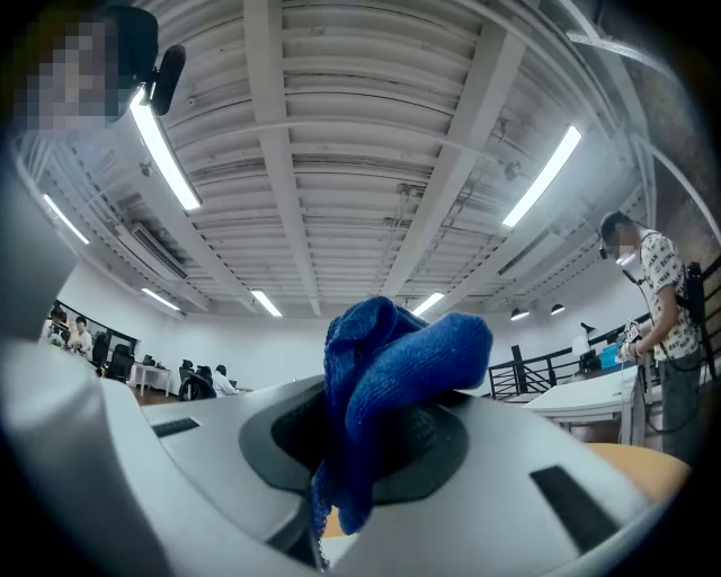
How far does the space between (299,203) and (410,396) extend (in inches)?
80.20

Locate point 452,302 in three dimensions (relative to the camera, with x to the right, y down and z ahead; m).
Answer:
(2.207, 0.374, 3.742)

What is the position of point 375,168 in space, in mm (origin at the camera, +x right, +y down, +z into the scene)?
(159, -1159, 1464)

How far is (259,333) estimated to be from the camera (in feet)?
11.639

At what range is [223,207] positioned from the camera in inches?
65.77

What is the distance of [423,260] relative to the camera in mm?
2835

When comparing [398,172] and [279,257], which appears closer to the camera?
[398,172]

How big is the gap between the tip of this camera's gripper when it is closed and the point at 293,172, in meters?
1.858

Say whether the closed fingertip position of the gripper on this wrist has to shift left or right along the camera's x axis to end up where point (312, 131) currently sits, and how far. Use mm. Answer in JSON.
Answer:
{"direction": "left", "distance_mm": 392}

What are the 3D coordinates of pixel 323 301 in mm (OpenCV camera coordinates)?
(-848, 347, 3985)

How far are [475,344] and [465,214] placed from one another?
2.538 m

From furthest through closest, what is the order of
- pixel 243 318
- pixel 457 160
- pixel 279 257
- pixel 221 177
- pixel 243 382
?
1. pixel 243 318
2. pixel 243 382
3. pixel 279 257
4. pixel 221 177
5. pixel 457 160

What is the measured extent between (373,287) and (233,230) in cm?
270.9

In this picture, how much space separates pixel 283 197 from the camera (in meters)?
1.465

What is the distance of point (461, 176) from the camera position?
122.1 centimetres

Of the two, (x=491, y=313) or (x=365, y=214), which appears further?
(x=491, y=313)

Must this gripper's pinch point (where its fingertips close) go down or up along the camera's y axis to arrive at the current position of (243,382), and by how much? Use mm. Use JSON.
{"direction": "down", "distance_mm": 2042}

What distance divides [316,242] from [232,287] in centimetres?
212.2

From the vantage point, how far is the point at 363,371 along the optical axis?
77mm

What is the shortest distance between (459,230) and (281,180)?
7.678 ft

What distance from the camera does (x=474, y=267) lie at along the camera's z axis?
2.997m

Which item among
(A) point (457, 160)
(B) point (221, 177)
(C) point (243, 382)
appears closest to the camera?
(A) point (457, 160)

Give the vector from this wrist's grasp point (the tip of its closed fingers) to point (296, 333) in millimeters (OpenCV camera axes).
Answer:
(-1417, 997, 3561)

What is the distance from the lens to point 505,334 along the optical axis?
3.659m

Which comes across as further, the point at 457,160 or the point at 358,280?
the point at 358,280

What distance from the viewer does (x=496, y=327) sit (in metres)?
3.804

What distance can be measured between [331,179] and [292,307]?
3.161 m
